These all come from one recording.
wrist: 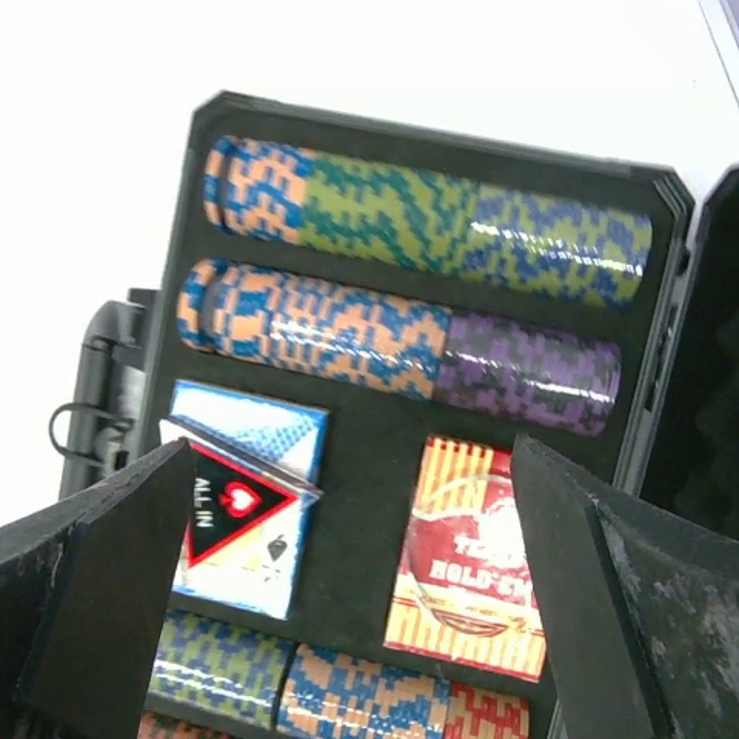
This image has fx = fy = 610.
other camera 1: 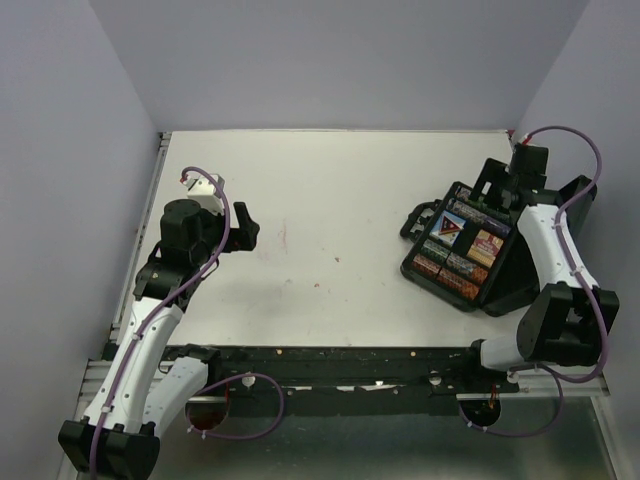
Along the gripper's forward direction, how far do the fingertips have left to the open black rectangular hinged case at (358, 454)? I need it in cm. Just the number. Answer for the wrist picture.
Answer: 5.7
